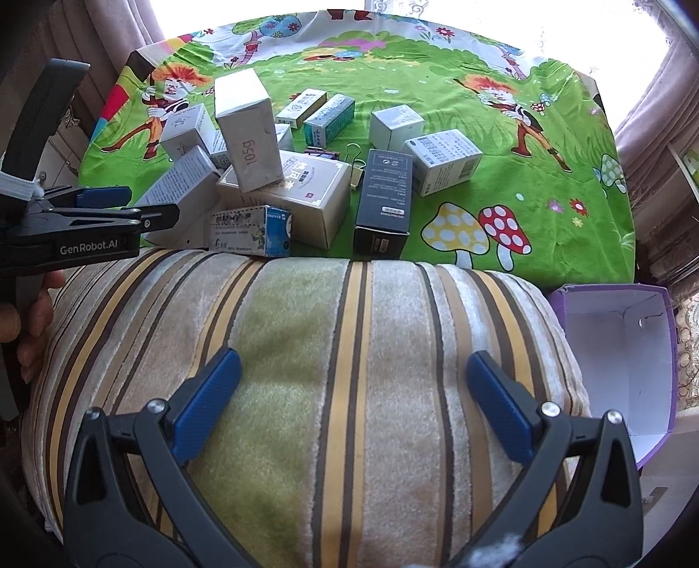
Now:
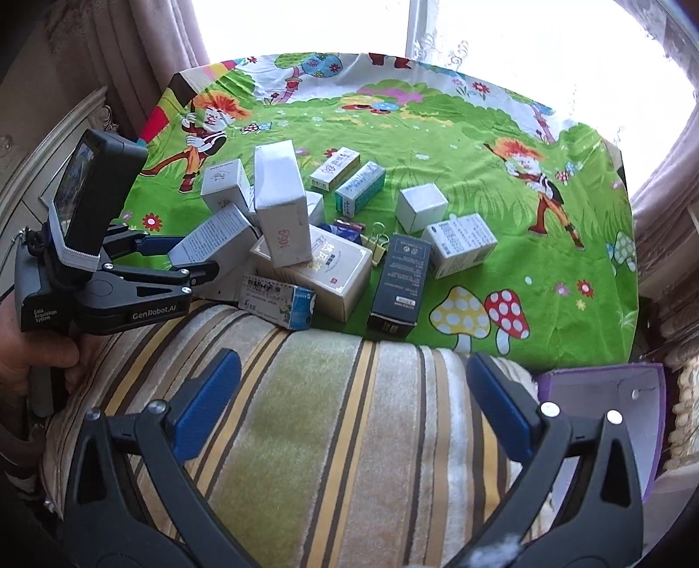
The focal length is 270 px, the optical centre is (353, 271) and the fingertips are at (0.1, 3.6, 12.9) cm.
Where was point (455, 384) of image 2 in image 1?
[467, 292]
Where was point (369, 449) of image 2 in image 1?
[378, 377]
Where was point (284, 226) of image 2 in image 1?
[249, 136]
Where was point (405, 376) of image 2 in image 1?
[407, 287]
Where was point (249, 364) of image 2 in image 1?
[221, 298]
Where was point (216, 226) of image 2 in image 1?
[179, 174]
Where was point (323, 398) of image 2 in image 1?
[311, 321]
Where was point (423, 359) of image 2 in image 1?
[424, 270]
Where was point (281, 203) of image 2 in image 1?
[243, 108]
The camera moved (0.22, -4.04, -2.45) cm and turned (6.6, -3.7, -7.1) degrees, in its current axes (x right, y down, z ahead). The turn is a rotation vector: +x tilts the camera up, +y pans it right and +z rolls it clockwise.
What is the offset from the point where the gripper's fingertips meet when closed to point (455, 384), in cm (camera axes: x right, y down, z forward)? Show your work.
Same point in image 1: (467, 292)
Lens distortion: too large to triangulate
Depth: about 16.0 cm
Right of the camera: about 6.8 cm
Down from the camera: about 7.6 cm
From the fingertips = (right, down, depth) - fingertips = (6.8, 7.6, 16.0) - (0.1, 3.6, 12.9) = (6.7, 4.0, 3.1) cm
If I closed now, would that point be between the fingertips? no
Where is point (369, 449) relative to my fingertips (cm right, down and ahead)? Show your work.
Same point in image 1: (378, 377)
Lens distortion: too large to triangulate
Depth: about 12.1 cm
Right of the camera: about 0.9 cm
Down from the camera: about 9.5 cm
From the fingertips = (right, down, depth) - fingertips = (0.9, 9.5, 12.1) - (0.1, 3.6, 12.9) = (0.8, 5.9, -0.8) cm
If I closed now, would that point be between the fingertips? no
